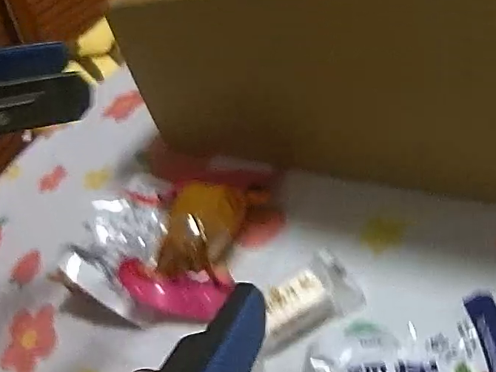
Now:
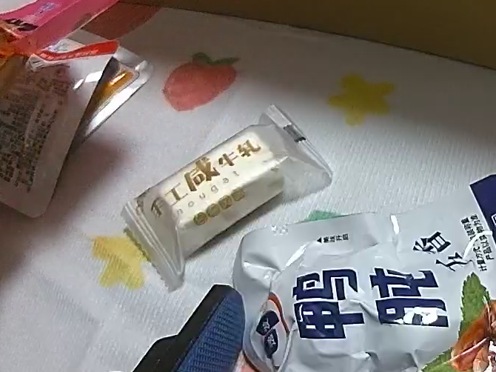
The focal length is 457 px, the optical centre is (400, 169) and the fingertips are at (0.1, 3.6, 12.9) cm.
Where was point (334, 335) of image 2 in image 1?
out of view
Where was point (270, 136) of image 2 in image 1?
[320, 271]
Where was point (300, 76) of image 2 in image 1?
[334, 220]
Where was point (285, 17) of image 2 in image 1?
[315, 166]
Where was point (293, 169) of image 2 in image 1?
[337, 294]
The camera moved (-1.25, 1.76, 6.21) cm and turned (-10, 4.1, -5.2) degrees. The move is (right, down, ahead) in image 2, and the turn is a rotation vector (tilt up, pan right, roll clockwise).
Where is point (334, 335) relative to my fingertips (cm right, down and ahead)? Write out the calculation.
Match in image 1: out of view, so can't triangulate
Depth by eye ~ 9.6 cm
Right of the camera ~ -1.5 cm
Down from the camera ~ 3.7 cm
From the fingertips = (right, down, depth) - fingertips = (-1.5, 3.7, 9.6) - (0.1, 3.6, 12.9) = (-1.6, 0.1, -3.3) cm
Between the fingers? maybe
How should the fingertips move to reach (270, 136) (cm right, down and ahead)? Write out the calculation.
Match in image 1: (320, 271)
Lens distortion: too large to triangulate
Depth by eye ~ 13.9 cm
Right of the camera = (x - centre x) * depth / focal length = (270 - 400) * 13.9 / 457 = -4.0 cm
Down from the camera = (y - centre y) * depth / focal length = (136 - 169) * 13.9 / 457 = -1.0 cm
From the fingertips = (right, down, depth) - fingertips = (-4.0, -1.0, 13.9) - (0.1, 3.6, 12.9) = (-4.1, -4.6, 1.0) cm
Between the fingers? no
